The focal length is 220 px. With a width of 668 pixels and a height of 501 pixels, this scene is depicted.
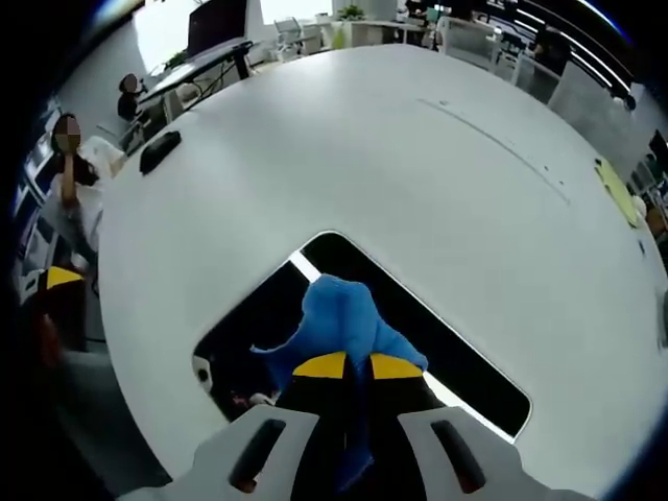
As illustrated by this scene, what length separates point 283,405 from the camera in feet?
0.200

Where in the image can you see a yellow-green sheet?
(618,190)

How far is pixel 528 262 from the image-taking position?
15.5cm

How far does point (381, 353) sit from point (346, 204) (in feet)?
0.409

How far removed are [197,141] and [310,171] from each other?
0.793 feet

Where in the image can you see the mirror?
[459, 360]

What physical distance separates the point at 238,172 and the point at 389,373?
0.239m

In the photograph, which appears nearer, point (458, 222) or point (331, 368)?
point (331, 368)

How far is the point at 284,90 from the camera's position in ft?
1.045

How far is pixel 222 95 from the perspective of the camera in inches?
14.21

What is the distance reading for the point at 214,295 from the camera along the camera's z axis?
6.02 inches

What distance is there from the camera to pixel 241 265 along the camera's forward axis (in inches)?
6.45

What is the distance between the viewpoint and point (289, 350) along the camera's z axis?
0.383 ft

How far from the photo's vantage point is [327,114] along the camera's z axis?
259mm

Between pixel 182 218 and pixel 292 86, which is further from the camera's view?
pixel 292 86

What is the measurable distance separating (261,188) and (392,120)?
0.619ft

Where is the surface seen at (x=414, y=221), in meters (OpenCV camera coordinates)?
(0.056, -0.027, 0.176)

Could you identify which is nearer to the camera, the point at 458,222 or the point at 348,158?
the point at 458,222

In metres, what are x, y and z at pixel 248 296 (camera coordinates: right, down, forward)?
(-0.072, 0.031, 0.147)
